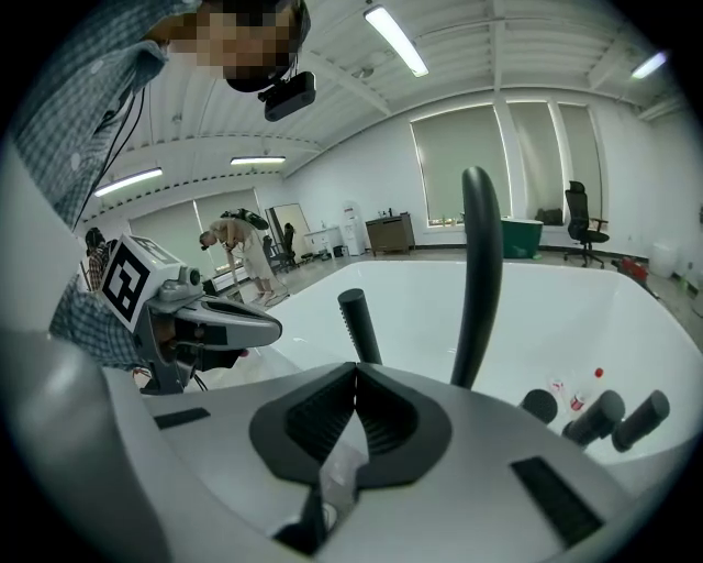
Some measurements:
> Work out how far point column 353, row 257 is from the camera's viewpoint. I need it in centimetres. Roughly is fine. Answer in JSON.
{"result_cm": 387}
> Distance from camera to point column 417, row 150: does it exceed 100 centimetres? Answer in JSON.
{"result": true}
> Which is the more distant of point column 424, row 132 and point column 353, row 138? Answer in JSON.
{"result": "point column 353, row 138"}
